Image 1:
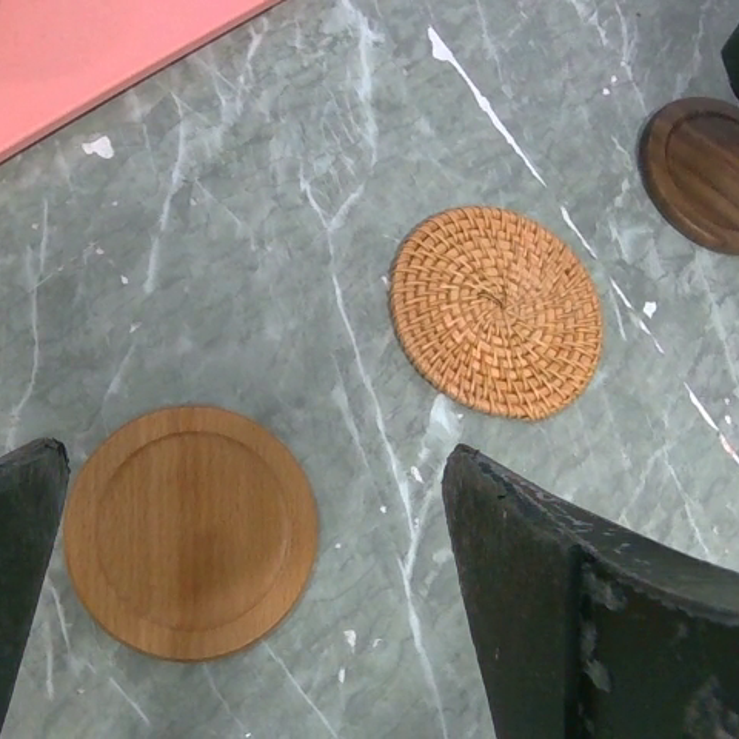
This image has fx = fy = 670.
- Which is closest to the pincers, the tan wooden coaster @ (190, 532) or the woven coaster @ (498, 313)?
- The tan wooden coaster
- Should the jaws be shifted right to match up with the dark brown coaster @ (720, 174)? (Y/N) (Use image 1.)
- Y
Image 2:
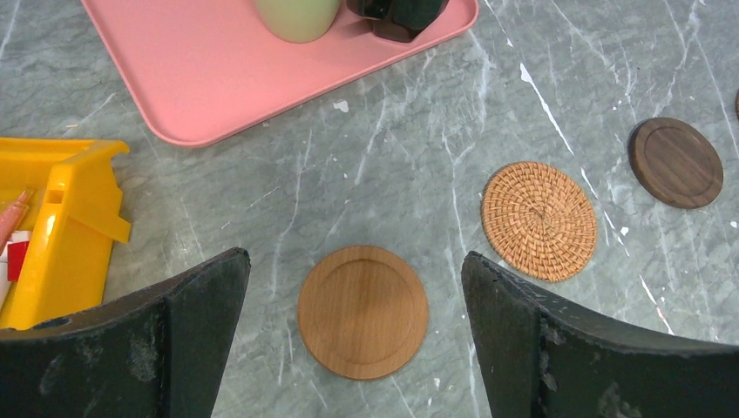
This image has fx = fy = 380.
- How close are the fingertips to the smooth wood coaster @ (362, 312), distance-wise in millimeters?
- About 120 millimeters
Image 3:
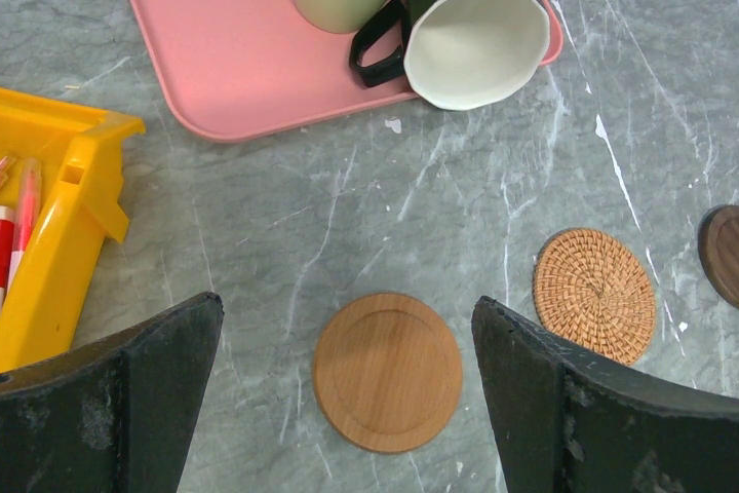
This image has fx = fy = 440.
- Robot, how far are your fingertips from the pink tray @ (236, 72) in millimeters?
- About 204 millimeters
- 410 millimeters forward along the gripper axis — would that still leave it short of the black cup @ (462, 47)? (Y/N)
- N
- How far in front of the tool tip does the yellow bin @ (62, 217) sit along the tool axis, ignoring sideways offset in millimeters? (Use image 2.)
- About 30 millimeters
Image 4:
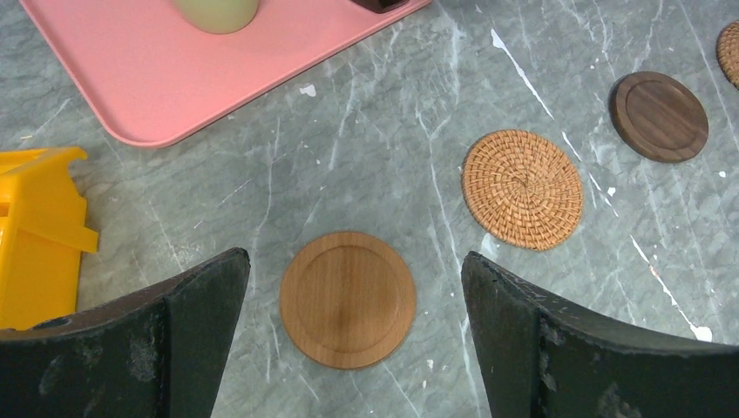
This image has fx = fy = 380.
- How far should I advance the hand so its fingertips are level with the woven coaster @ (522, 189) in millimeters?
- About 117 millimeters
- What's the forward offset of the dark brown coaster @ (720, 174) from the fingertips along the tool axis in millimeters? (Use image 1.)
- About 211 millimeters
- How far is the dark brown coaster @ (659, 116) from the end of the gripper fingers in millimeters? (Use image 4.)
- About 333 millimeters
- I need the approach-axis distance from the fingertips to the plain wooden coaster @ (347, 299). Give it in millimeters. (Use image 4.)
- About 32 millimeters
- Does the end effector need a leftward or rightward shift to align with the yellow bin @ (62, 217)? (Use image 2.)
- Left
